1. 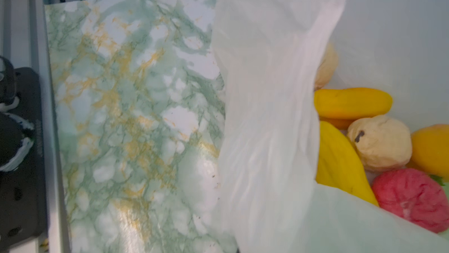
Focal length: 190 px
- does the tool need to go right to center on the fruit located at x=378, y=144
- yes
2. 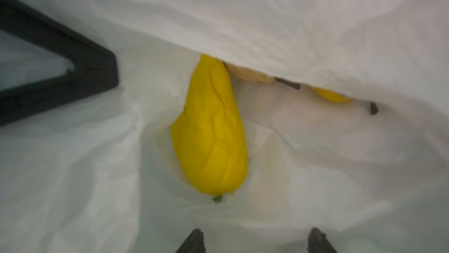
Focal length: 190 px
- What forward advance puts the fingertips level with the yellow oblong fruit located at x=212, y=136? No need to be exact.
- 47 millimetres
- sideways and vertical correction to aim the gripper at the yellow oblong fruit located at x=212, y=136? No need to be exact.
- left 25 millimetres / up 30 millimetres
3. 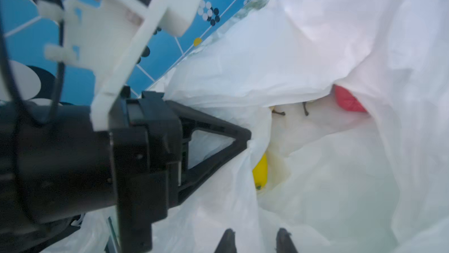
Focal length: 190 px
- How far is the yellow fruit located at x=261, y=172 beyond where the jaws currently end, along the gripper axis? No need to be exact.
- 139 millimetres
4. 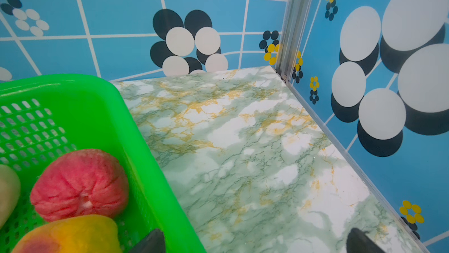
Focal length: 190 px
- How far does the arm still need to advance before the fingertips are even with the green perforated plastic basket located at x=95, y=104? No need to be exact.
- 145 millimetres
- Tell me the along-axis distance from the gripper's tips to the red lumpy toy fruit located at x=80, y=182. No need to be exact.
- 70 millimetres
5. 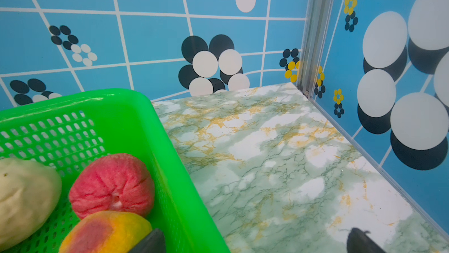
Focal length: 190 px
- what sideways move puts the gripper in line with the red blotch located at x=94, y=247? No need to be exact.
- left 110 millimetres
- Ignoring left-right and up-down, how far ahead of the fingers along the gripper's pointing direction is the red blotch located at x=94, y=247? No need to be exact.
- 22 millimetres
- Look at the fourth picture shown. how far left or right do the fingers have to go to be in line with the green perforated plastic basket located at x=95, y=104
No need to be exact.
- left 180 millimetres
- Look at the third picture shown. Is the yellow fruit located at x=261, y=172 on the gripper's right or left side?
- right
